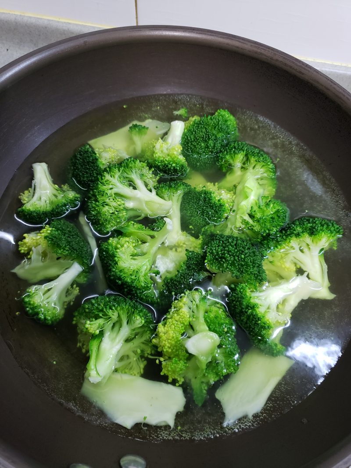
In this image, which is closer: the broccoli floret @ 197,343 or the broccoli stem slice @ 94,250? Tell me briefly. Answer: The closer one is the broccoli floret.
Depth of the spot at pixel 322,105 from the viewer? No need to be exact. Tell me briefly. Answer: It's 29 centimetres away.
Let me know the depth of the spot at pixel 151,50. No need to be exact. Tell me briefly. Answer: Looks like 30 centimetres.
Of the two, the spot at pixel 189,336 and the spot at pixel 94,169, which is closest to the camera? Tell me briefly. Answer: Going with the spot at pixel 189,336.
